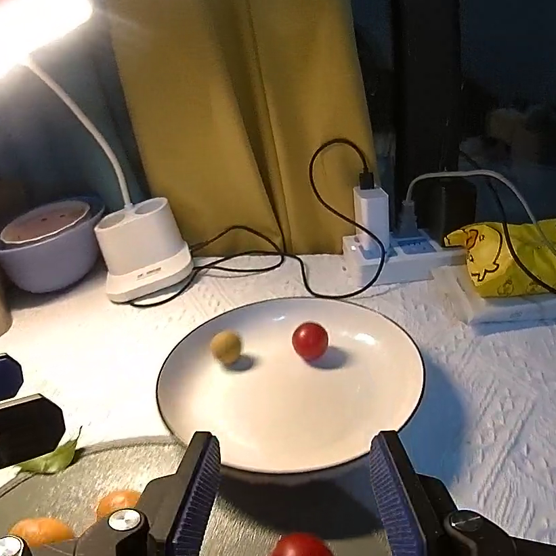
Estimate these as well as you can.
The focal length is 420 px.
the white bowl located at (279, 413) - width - 17 centimeters
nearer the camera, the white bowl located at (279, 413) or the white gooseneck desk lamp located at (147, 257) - the white bowl
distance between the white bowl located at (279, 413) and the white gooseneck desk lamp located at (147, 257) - 27 centimeters
